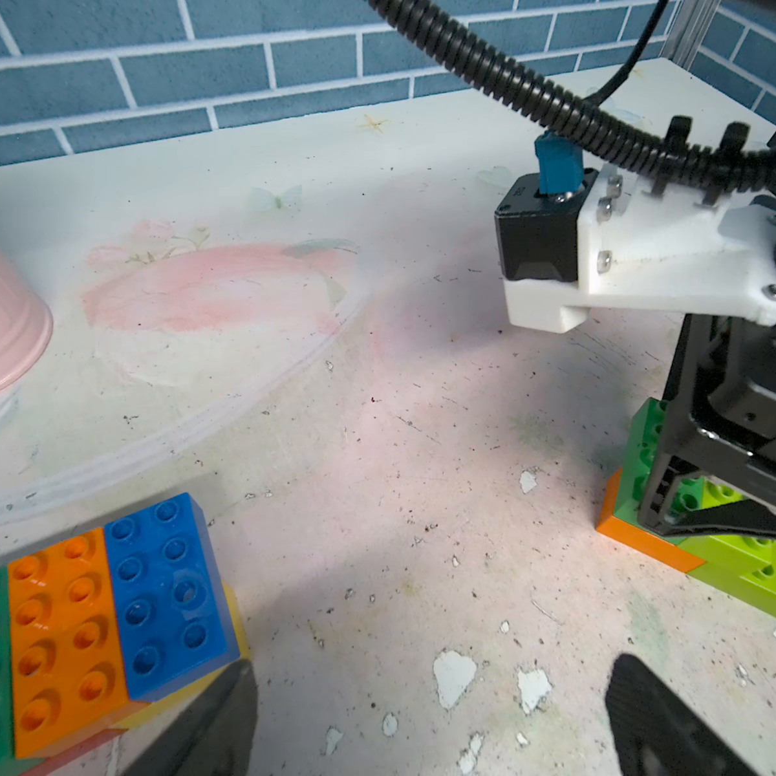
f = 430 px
The approach depth from the fingertips to the multicoloured slab near (61,624) is about 4.4cm.
The sideways correction needed to align the end effector with the multicoloured slab near (61,624) is 13.2cm left.
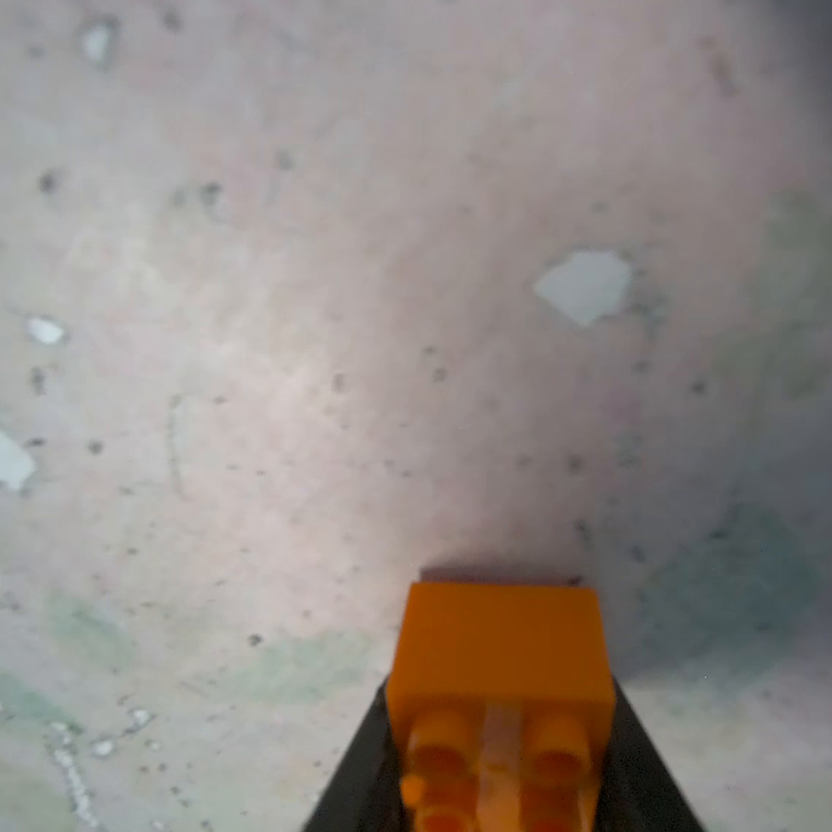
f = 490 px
The sideways correction needed to align the end effector with the orange brick near (499,639) is 0.2cm right.
